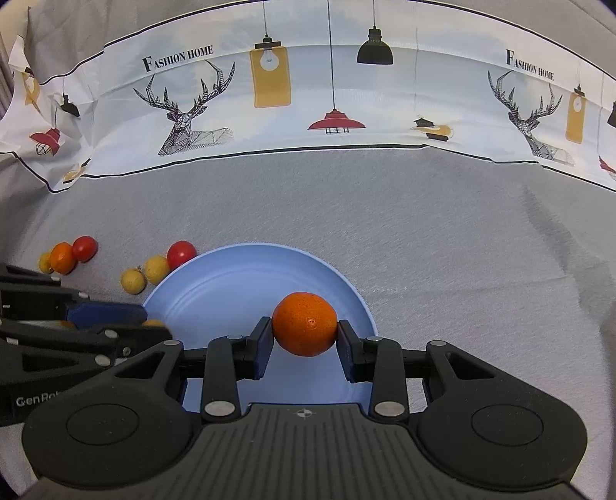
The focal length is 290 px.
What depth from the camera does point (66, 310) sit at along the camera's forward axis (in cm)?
11.7

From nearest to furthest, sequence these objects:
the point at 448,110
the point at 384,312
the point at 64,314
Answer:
the point at 64,314 < the point at 384,312 < the point at 448,110

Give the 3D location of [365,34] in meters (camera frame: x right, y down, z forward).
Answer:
(0.089, -0.340, 0.332)

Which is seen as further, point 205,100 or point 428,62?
point 205,100

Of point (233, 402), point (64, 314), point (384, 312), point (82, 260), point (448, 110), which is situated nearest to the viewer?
point (233, 402)

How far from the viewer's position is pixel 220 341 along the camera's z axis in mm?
93

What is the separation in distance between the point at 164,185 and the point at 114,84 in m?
0.27

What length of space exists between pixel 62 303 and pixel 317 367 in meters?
0.18

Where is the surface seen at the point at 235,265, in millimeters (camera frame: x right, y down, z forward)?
(-61, 7, 242)

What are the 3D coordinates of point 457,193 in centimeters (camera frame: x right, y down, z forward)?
(17.4, -7.5, 29.3)

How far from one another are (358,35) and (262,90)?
0.587 feet

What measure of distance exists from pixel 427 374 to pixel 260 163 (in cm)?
31.7

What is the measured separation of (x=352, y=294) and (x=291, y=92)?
0.36m

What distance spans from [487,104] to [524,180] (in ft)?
0.58

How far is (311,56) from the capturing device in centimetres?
36.5

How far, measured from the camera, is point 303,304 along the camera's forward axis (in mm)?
135

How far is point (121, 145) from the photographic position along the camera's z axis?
1.315 ft

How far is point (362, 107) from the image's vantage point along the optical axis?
39.5 cm

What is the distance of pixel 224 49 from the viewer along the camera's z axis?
35.6 cm

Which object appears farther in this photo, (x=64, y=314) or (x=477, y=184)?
(x=477, y=184)

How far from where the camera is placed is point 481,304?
22.1 cm

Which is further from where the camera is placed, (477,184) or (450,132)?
(450,132)

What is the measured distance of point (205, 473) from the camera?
0.123ft
